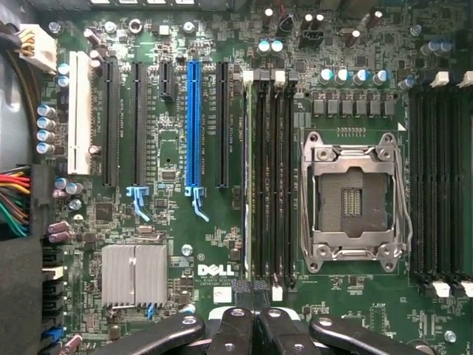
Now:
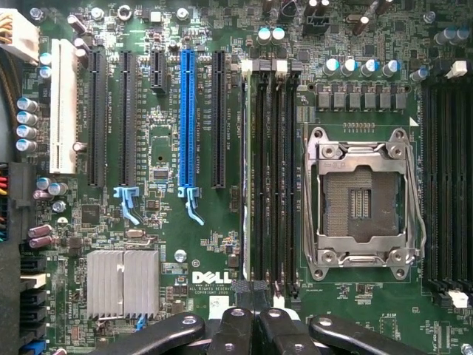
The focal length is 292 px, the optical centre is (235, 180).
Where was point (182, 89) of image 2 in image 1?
[188, 97]
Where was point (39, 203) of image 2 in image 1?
[57, 201]
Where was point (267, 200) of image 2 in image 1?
[266, 198]
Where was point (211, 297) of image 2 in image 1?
[214, 288]
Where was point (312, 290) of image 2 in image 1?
[308, 281]
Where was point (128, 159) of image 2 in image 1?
[139, 161]
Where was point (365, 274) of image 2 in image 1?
[357, 266]
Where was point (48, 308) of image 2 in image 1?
[65, 298]
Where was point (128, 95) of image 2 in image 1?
[139, 102]
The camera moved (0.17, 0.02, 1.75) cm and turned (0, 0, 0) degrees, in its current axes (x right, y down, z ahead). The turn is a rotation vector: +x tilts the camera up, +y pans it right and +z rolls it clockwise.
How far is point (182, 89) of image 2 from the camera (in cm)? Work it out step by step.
Match in image 1: (188, 97)
Lens distortion: small
Without the rotation = (188, 97) rotated by (0, 0, 0) degrees = (188, 97)
Parallax in y = 97 - 89 = 8 px, too small to triangulate
Depth ≈ 19.3 cm
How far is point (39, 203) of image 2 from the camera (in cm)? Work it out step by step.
Match in image 1: (57, 201)
Lens distortion: small
Without the rotation = (57, 201) rotated by (0, 0, 0) degrees = (57, 201)
Parallax in x = 57 - 39 = 18 px
Pixels from centre = 57 - 235 = -178 px
Depth = (focal length · move right - pixels from centre · move ahead) / parallax = (292 · 0.17 - (-178) · 1.75) / 18 = (49.64 - (-311.5)) / 18 = 361.14 / 18 = 20.1 cm
